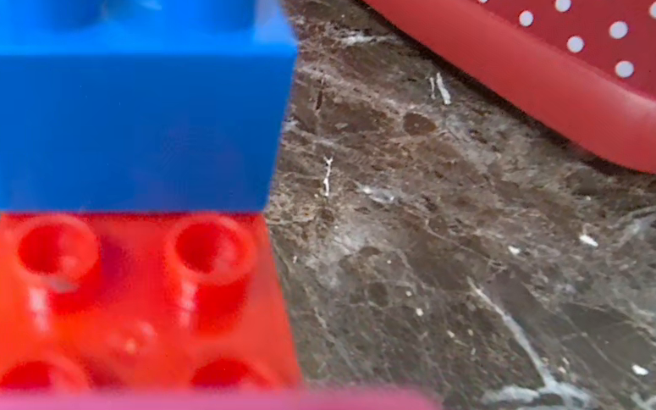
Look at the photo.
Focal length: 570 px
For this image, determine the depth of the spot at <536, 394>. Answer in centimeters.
Its depth is about 22.5cm.
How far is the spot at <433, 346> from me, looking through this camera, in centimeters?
22.9cm, roughly.
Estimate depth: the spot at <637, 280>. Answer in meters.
It's 0.270m away.
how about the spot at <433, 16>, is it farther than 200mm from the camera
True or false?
True.
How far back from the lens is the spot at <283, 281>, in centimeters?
About 23.5cm.
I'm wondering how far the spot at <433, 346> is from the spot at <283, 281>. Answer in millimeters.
Estimated: 57mm.
